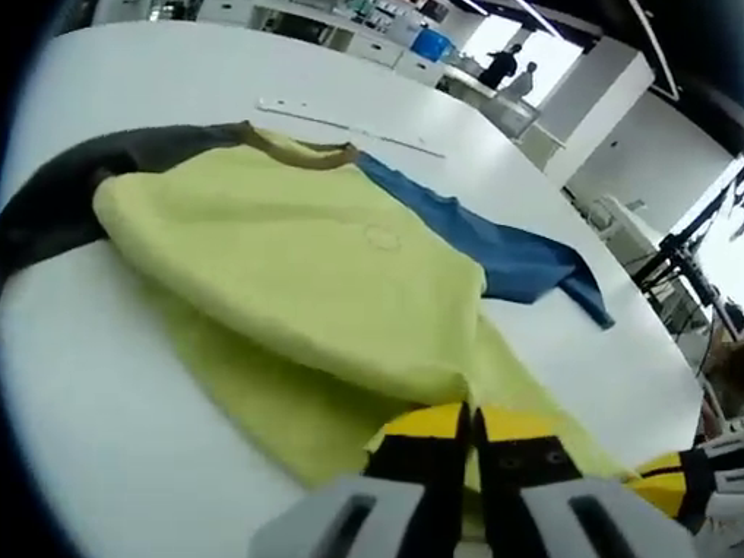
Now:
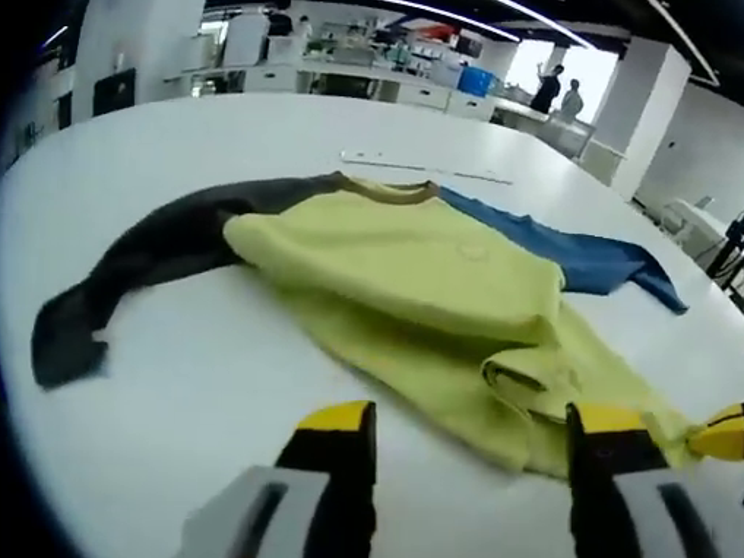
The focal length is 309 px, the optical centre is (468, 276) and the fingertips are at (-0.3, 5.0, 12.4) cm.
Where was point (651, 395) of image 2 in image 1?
[572, 428]
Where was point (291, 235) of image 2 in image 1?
[166, 206]
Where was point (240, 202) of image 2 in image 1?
[125, 156]
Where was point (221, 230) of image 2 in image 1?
[92, 195]
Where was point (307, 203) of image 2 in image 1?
[199, 160]
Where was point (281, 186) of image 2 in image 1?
[176, 135]
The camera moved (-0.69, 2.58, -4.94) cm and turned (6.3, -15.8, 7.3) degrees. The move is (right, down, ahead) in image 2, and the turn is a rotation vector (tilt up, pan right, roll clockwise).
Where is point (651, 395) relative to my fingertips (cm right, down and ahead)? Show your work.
Same point in image 1: (572, 428)
Lens distortion: large, but it has little effect on this depth
Without the rotation = (572, 428) rotated by (-6.3, 15.8, -7.3) degrees = (719, 479)
Disparity in y = 479 − 395 = 84 px
Pixels from centre = 479 − 276 = 203 px
Depth = (focal length × move down − pixels from centre × move ahead) / disparity = (309 × 2.58 − 203 × (-4.94)) / 84 = (797.22 − (-1002.82)) / 84 = 1800.04 / 84 = 21.4 cm
Right of the camera ≈ 15.5 cm
Down from the camera ≈ 10.1 cm
From the fingertips = (right, down, depth) − fingertips = (15.5, 10.1, 21.4) − (-0.3, 5.0, 12.4) = (15.8, 5.1, 9.0) cm
Would closing now pinch that exact spot? no
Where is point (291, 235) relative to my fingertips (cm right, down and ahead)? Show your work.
Same point in image 1: (166, 206)
Lens distortion: too large to triangulate
Depth ≈ 22.4 cm
Right of the camera ≈ -14.6 cm
Down from the camera ≈ -3.4 cm
From the fingertips = (right, down, depth) − fingertips = (-14.6, -3.4, 22.4) − (-0.3, 5.0, 12.4) = (-14.3, -8.4, 10.0) cm
Would closing now pinch that exact spot? no
